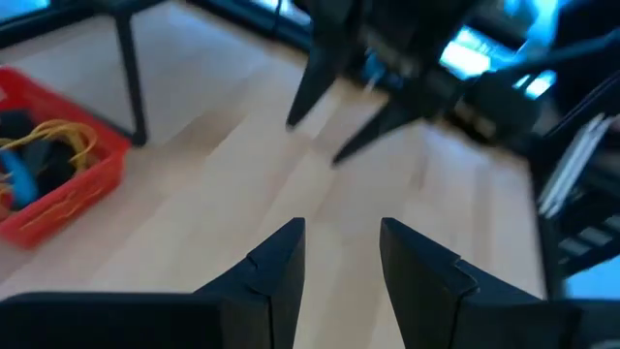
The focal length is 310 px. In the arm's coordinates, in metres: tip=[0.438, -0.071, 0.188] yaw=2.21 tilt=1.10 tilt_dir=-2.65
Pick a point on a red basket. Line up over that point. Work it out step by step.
Red basket: pixel (33, 223)
Spot straight below the gripper: below the image
Error right in the image ≈ -0.182 m
Error up in the image ≈ 0.070 m
Image right, in the arm's axes = (cos(yaw), sin(yaw)) = (cos(2.21), sin(2.21)) = (-0.597, 0.803)
Image up, in the arm's axes = (-sin(yaw), cos(yaw)) = (-0.803, -0.597)
Move = error right · image right + error up · image up = -0.182 · (-0.597, 0.803) + 0.070 · (-0.803, -0.597) = (0.052, -0.188) m
New position = tip + move = (0.438, -0.071) + (0.052, -0.188) = (0.490, -0.259) m
Distance to move = √(0.052² + (-0.188)²) = 0.195 m
Lined up already (within 0.02 m)? 0.195 ≥ 0.02, so no
